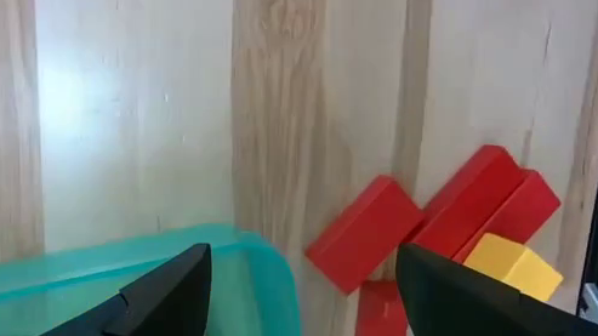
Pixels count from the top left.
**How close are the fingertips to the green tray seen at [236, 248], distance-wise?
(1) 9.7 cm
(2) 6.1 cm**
(1) 9.7 cm

